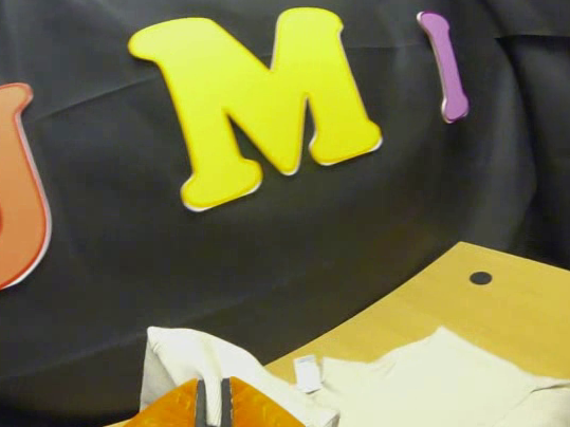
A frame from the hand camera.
camera depth of the surface at column 169, row 38: 37.3 cm
camera depth of the surface at column 274, row 346: 52.9 cm
camera depth of the surface at column 247, row 203: 45.6 cm
camera depth of the surface at column 370, row 154: 53.5 cm
camera depth of the surface at column 215, row 52: 39.9 cm
camera depth of the surface at column 310, row 190: 49.8 cm
